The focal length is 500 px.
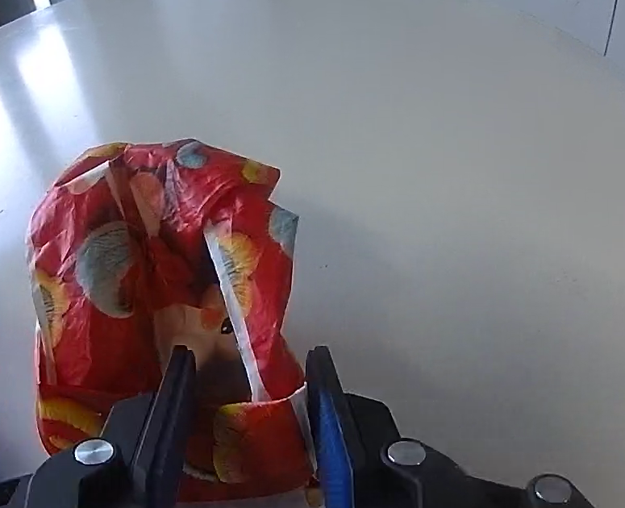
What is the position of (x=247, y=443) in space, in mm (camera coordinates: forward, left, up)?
(94, 12, -38)

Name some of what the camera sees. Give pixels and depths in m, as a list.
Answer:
- red printed bag (156, 296): 0.114 m

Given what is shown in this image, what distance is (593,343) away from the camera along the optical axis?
6.35 inches

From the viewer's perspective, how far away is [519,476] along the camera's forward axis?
0.13m

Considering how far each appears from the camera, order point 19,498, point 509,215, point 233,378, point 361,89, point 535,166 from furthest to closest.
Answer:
point 361,89, point 535,166, point 509,215, point 233,378, point 19,498

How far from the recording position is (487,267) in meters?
0.19

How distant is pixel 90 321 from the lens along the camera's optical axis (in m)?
0.11

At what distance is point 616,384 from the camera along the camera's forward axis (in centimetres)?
14.9

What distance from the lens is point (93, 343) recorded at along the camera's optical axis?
106mm

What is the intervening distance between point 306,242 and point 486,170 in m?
0.10

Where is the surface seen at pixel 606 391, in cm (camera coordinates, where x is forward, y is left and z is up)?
(14.8, -10.5, -4.8)

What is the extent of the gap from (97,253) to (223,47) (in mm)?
265

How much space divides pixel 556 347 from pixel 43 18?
0.55 meters

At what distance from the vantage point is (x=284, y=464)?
96 mm

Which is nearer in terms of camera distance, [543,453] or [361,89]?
[543,453]

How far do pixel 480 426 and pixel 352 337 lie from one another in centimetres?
5.4

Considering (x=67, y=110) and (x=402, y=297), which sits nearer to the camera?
(x=402, y=297)

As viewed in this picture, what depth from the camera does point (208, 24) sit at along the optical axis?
0.36 m
